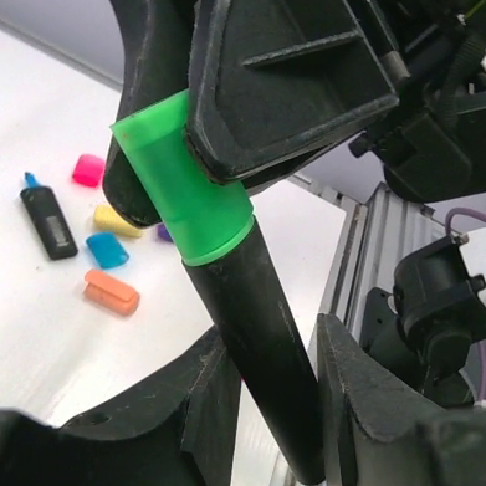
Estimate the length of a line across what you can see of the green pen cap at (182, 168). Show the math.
Physical size ≈ 3.4 cm
Edge pixels: (148, 107), (229, 252)
Apparent size = √((229 − 148)² + (252 − 107)²) = 166 px
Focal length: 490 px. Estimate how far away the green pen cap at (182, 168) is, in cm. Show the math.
Depth = focal length × physical size / apparent size = 490 × 3.4 / 166 = 10.0 cm
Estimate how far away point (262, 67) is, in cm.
12.5
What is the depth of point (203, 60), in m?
0.108
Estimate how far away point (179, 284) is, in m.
0.446
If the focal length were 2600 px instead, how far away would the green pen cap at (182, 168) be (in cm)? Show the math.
Depth = focal length × physical size / apparent size = 2600 × 3.4 / 166 = 53.3 cm
